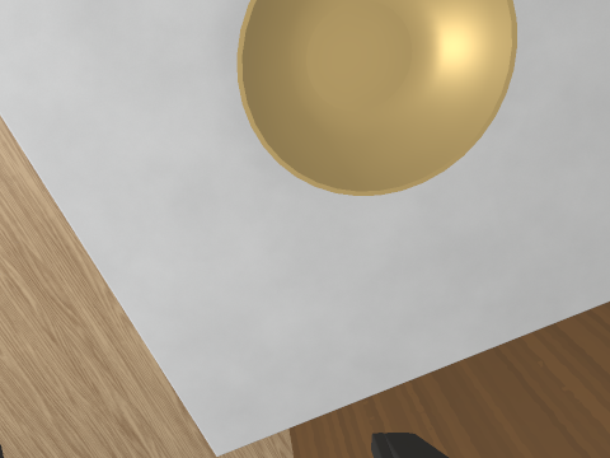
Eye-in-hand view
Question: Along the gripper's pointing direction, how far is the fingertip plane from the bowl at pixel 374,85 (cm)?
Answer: 27.5 centimetres more.

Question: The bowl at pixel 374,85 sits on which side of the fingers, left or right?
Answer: Right!

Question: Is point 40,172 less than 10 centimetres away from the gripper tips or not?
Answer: no

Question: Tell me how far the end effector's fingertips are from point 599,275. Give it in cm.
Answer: I estimate 41.2 centimetres.

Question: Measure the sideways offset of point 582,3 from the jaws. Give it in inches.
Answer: About 9.1 inches right, I think.

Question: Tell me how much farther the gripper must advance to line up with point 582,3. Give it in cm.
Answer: Around 27.8 centimetres to go.

